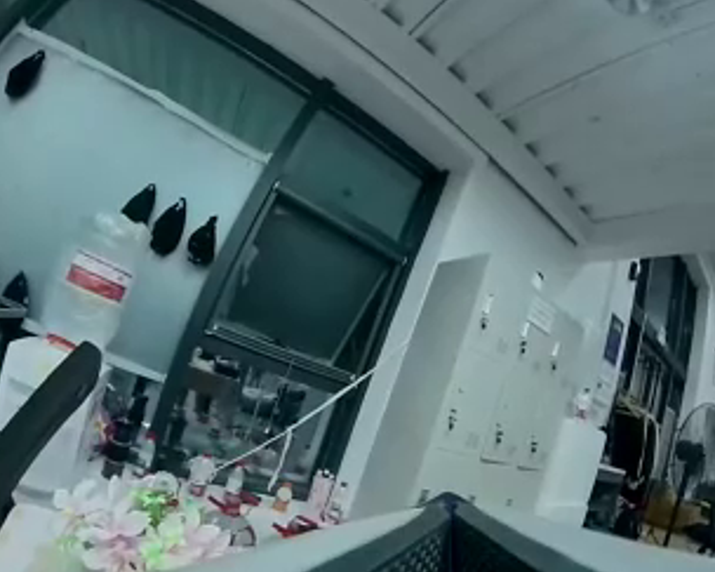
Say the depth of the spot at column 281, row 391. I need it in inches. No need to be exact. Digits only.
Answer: 76
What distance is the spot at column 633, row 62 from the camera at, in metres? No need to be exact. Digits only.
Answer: 1.26
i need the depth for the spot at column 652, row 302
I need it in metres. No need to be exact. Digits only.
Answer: 3.70
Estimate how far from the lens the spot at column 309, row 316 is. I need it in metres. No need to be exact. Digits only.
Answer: 2.13
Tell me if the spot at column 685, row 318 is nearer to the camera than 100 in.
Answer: no
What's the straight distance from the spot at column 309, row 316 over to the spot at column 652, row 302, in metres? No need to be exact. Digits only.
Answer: 4.47
